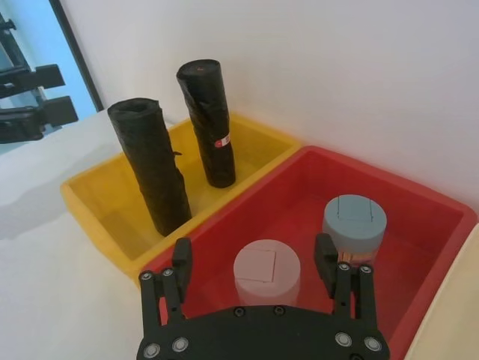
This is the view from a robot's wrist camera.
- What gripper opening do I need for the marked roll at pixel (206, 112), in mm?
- I'd estimate 44 millimeters.
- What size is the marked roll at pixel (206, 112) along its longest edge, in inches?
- Roughly 6.4 inches.
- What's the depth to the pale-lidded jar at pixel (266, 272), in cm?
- 20.9 centimeters.
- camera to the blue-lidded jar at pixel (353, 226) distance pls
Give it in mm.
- That's 233 millimeters.
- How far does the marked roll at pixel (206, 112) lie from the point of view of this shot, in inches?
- About 13.0 inches from the camera.
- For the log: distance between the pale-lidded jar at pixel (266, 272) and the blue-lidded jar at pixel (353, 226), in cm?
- Around 8.1 centimeters, point to point.
